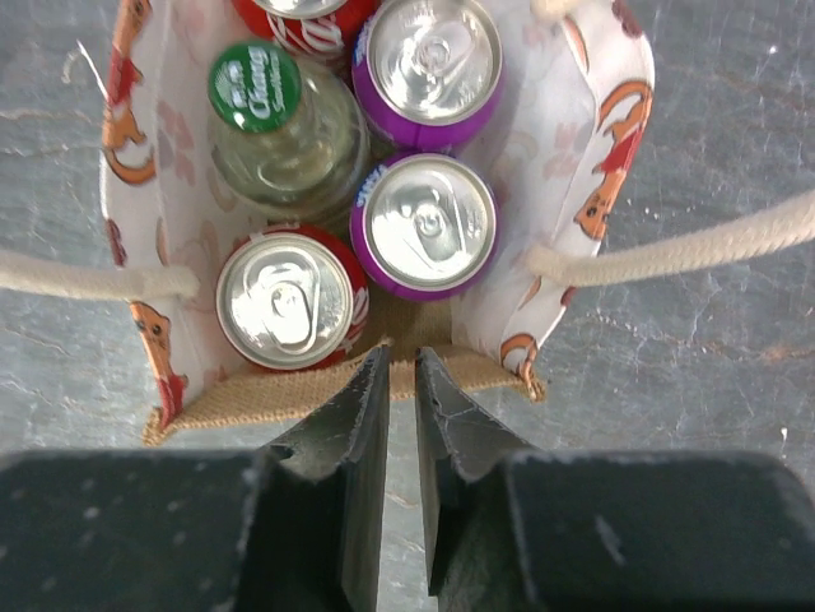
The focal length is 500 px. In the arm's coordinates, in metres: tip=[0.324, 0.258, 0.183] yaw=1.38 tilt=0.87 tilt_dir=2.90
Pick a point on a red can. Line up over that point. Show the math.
Red can: pixel (283, 298)
Where the gripper would land: (386, 329)
Offset right in the picture ≈ -0.044 m
Offset up in the picture ≈ 0.019 m
Picture right, in the arm's axes = (cos(yaw), sin(yaw)) = (cos(1.38), sin(1.38)) = (0.190, 0.982)
Picture up, in the arm's axes = (-sin(yaw), cos(yaw)) = (-0.982, 0.190)
Move = offset right × picture right + offset up × picture up = -0.044 × (0.190, 0.982) + 0.019 × (-0.982, 0.190) = (-0.027, -0.040) m
New position = tip + move = (0.324, 0.258) + (-0.027, -0.040) = (0.297, 0.218) m
Length of the move = √((-0.027)² + (-0.040)²) = 0.048 m
Lined up already (within 0.02 m)? 0.048 ≥ 0.02, so no
